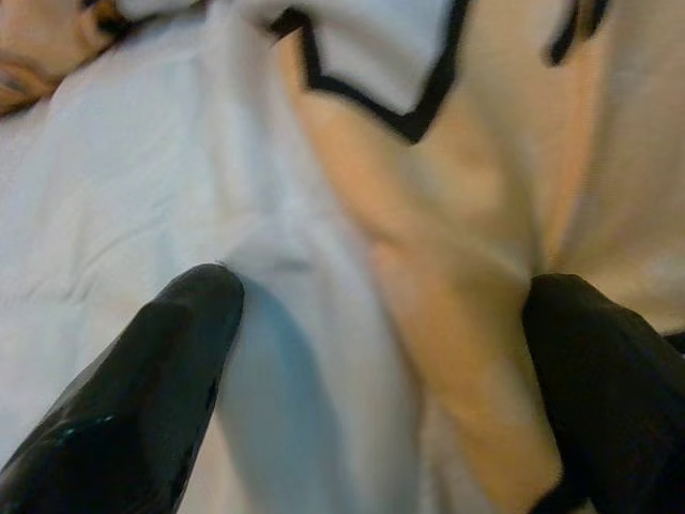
Tell me how far into the scene the spot at pixel (x=627, y=194) sits, measured from the camera. [cm] Leave out the unit. Answer: 9.0
How far from the camera would you say the spot at pixel (x=187, y=99) is? [cm] Leave out the unit. Answer: 14.0
Please identify which of the spot at pixel (x=549, y=266) and the spot at pixel (x=604, y=310) is nearest the camera. Answer: spot at pixel (x=604, y=310)
Using depth, how far is the spot at pixel (x=386, y=66) from the spot at pixel (x=549, y=266)? [cm] Leave out the unit. Answer: 5.5
Please verify whether the lens is less than 20 cm from the spot at pixel (x=553, y=359). Answer: yes
Compute the depth of the spot at pixel (x=386, y=66) in camera coordinates. [cm] Leave out the unit. Answer: 9.3
From this vantage point, how far off is the spot at pixel (x=333, y=126)? [cm] Leave out the unit. Answer: 9.6
